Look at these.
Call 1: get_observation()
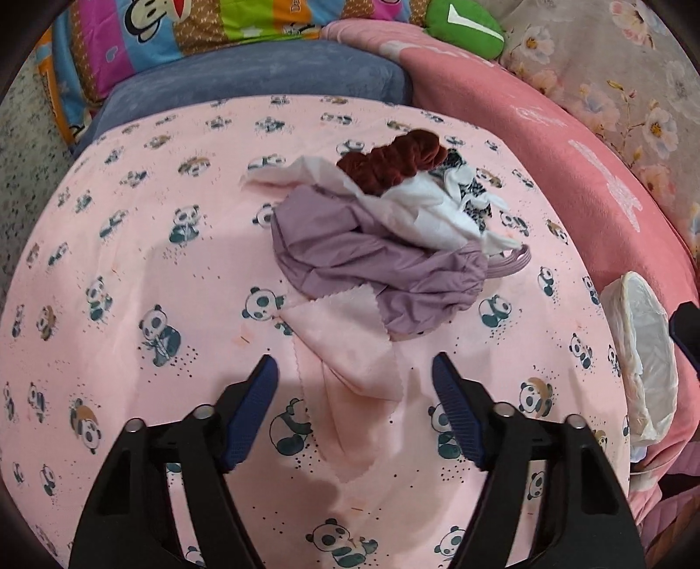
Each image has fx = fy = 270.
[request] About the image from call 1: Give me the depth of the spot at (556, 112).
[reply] The estimated depth of the spot at (556, 112) from the camera is 0.48 m.
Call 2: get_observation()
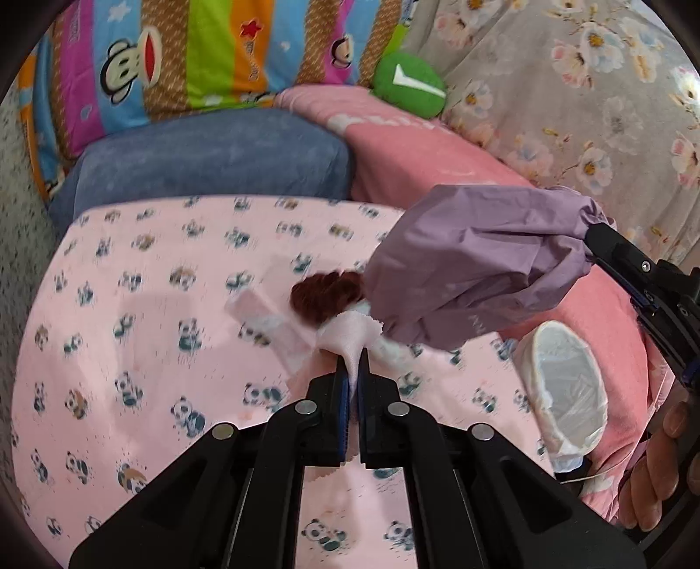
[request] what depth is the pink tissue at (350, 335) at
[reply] The estimated depth of the pink tissue at (350, 335) from the camera is 0.12 m.
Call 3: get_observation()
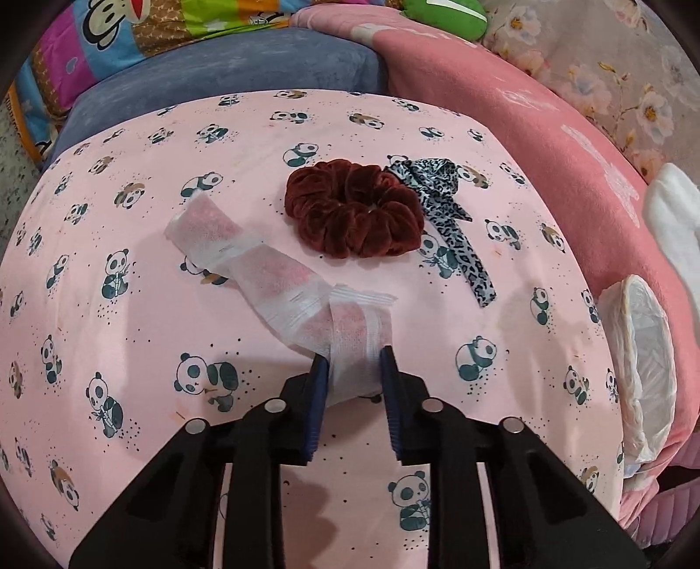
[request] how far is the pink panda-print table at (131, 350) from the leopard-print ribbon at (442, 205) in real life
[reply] A straight line from the leopard-print ribbon at (442, 205) to the pink panda-print table at (131, 350) would be 0.21 m long.
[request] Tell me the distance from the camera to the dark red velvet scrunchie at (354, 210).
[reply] The dark red velvet scrunchie at (354, 210) appears at a camera distance of 0.13 m.
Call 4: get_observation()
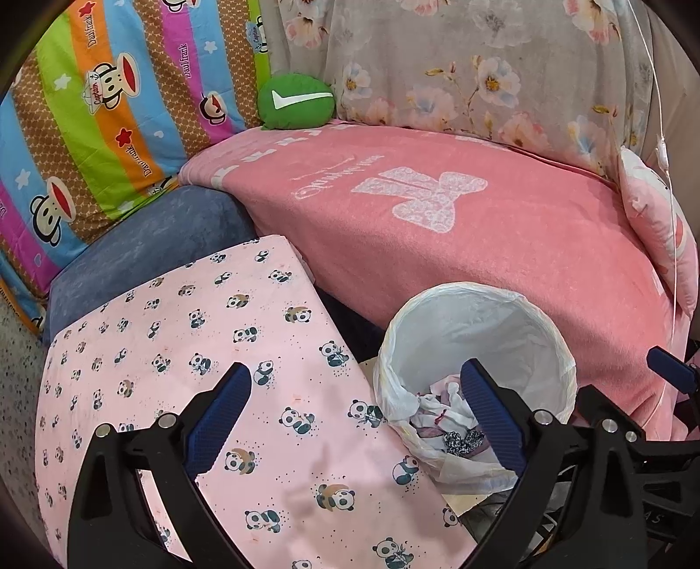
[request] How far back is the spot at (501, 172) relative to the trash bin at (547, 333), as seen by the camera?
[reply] The depth offset of the spot at (501, 172) relative to the trash bin at (547, 333) is 0.28 m.
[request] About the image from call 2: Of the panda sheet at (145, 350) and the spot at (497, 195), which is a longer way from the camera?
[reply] Comparing how far the panda sheet at (145, 350) and the spot at (497, 195) are from the camera, the farther is the panda sheet at (145, 350).
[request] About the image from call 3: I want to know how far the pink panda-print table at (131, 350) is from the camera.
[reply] Measured from the camera, the pink panda-print table at (131, 350) is 0.10 m away.
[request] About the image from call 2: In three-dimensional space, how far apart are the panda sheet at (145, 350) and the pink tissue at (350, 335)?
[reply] The distance separating the panda sheet at (145, 350) and the pink tissue at (350, 335) is roughly 0.22 m.
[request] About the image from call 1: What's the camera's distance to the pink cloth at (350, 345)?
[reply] The range from the camera to the pink cloth at (350, 345) is 0.14 m.
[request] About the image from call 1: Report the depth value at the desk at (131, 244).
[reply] In camera coordinates, the desk at (131, 244) has a depth of 0.15 m.
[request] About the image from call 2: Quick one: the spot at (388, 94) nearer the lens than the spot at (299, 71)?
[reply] No.
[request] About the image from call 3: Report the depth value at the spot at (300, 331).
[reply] The spot at (300, 331) is at a depth of 0.12 m.
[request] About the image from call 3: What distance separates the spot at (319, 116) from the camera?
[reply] The distance from the camera to the spot at (319, 116) is 0.22 m.
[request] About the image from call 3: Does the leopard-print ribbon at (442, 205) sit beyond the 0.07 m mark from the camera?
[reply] Yes.
